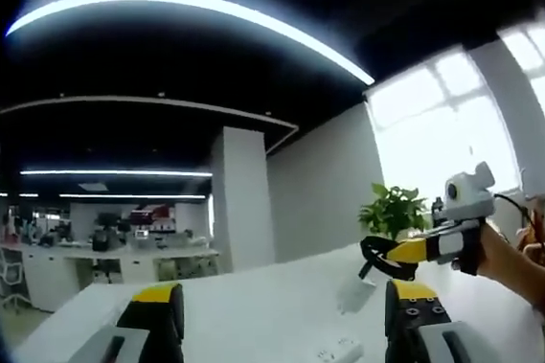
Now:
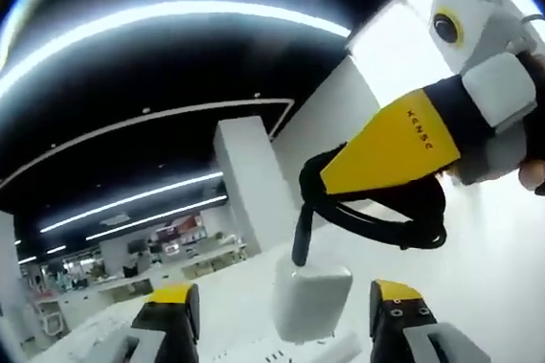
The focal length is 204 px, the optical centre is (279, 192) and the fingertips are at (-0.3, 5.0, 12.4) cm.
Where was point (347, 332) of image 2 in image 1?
[350, 343]
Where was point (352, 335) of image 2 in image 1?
[356, 345]
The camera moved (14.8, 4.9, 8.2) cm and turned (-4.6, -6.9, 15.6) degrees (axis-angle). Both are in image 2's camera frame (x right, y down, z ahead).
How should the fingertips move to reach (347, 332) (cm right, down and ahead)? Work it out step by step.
In image 1: (350, 343)
Lens distortion: too large to triangulate
Depth by eye ≈ 14.5 cm
Right of the camera ≈ 6.1 cm
Down from the camera ≈ 12.8 cm
Offset = (right, down, depth) - fingertips = (6.1, 12.8, 14.5) - (-0.3, 5.0, 12.4) = (6.4, 7.8, 2.1) cm
Between the fingers? no
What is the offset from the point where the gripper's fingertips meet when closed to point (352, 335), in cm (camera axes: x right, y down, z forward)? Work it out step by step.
In image 1: (356, 345)
Lens distortion: too large to triangulate
Depth by eye ≈ 14.6 cm
Right of the camera ≈ 6.8 cm
Down from the camera ≈ 13.4 cm
Offset = (right, down, depth) - fingertips = (6.8, 13.4, 14.6) - (-0.3, 5.0, 12.4) = (7.1, 8.4, 2.2) cm
Between the fingers? no
